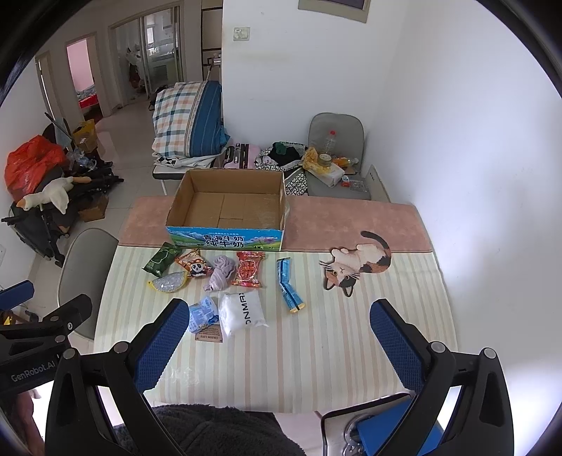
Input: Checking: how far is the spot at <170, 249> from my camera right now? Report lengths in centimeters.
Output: around 60.7cm
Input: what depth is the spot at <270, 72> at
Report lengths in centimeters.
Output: around 99.2cm
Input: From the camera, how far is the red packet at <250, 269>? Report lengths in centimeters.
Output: around 59.1cm
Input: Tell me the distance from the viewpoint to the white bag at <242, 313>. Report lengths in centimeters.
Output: around 49.4cm
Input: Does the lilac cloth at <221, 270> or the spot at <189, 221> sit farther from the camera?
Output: the spot at <189, 221>
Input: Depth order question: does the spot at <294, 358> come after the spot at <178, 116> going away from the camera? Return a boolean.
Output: false
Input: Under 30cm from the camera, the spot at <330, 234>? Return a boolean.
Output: false
